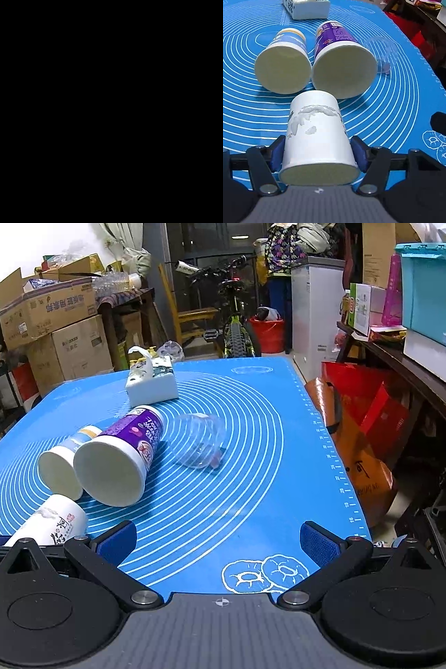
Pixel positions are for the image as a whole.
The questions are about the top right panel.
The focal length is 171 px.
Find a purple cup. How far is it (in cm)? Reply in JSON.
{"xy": [342, 66], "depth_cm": 19.2}
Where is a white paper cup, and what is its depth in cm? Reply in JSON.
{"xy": [317, 132], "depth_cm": 11.8}
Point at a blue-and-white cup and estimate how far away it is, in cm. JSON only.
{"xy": [282, 64], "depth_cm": 18.9}
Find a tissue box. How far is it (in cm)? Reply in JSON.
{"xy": [305, 4], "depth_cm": 34.1}
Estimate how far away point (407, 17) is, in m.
1.040
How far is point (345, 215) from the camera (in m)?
0.046
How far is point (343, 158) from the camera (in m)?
0.103
